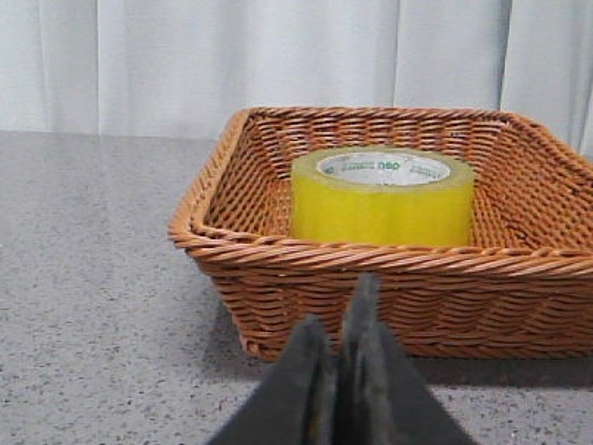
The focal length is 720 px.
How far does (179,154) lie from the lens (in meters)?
0.73

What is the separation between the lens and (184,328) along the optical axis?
0.37 meters

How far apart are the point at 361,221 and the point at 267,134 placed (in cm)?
23.1

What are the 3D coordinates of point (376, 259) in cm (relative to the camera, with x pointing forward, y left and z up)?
(28.9, -3.2, -1.5)

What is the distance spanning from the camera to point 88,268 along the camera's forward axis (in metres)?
0.45

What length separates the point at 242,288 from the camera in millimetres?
309

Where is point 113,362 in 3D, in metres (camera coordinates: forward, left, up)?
(0.341, 0.084, -0.064)

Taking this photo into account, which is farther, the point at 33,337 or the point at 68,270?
the point at 68,270

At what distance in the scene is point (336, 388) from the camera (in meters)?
0.11

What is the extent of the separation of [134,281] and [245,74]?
39.0 cm

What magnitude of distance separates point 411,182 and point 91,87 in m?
0.45

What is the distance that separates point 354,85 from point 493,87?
15.0cm

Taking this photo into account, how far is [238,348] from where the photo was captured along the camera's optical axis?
352 millimetres

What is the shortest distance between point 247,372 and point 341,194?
11.2cm

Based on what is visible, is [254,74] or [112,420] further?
[254,74]

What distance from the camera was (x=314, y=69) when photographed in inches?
29.90

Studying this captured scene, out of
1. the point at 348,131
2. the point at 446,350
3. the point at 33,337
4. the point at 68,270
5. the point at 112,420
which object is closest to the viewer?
the point at 112,420

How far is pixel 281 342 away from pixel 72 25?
549 millimetres

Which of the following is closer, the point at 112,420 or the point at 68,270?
the point at 112,420

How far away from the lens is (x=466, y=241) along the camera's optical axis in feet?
1.39

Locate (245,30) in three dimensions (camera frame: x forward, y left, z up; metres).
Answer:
(0.752, 0.052, 0.200)

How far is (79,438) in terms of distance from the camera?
0.29 meters

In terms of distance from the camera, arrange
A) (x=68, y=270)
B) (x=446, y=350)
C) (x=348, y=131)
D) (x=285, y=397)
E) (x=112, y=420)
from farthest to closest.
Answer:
(x=348, y=131) → (x=68, y=270) → (x=446, y=350) → (x=112, y=420) → (x=285, y=397)
